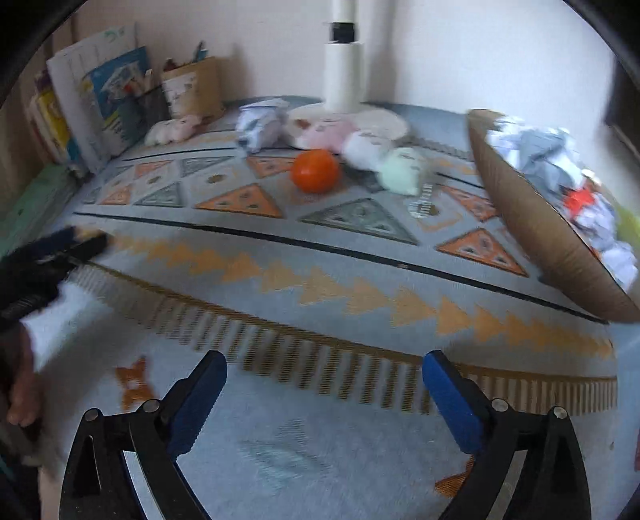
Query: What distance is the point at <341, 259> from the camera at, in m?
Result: 0.152
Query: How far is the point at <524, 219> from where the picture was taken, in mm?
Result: 110
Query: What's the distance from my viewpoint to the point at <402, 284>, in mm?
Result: 142
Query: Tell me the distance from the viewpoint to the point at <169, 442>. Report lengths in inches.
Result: 2.0
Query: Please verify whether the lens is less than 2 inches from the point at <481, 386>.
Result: No.
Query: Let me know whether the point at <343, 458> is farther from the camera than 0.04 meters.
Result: Yes.
